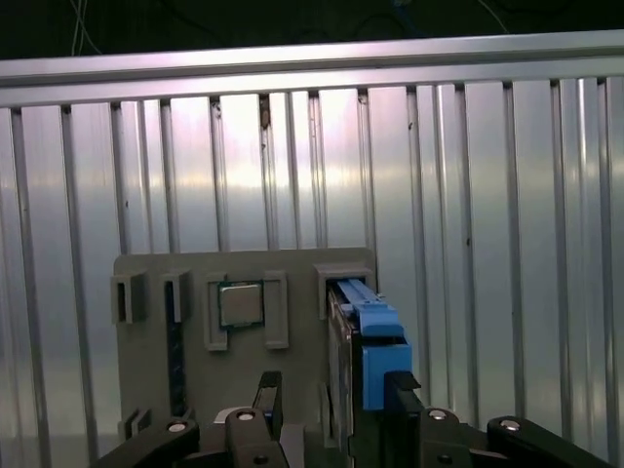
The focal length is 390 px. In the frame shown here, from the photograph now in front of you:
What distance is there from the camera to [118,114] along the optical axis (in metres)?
0.313

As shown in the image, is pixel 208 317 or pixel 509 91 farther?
pixel 509 91

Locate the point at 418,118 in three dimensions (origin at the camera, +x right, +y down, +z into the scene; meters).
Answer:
(0.089, -0.098, 0.315)

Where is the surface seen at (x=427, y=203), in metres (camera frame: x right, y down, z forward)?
(0.096, -0.029, 0.317)

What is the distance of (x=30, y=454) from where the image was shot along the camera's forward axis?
31.7 centimetres

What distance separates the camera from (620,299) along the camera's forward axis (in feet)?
1.055

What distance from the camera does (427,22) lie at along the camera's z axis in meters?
1.127

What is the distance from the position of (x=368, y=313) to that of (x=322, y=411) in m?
0.175

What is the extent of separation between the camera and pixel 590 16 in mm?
1139

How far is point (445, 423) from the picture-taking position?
107 millimetres

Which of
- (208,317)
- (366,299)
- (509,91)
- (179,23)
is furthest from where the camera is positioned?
(179,23)

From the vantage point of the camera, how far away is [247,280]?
305 millimetres

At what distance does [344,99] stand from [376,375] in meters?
0.229

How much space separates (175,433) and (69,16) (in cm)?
140.8

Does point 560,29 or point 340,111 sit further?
point 560,29

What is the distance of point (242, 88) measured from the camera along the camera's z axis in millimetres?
311

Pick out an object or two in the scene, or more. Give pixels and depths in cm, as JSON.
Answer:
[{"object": "processor chip", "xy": [241, 305], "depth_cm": 29.8}]

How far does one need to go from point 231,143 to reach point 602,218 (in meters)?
0.314
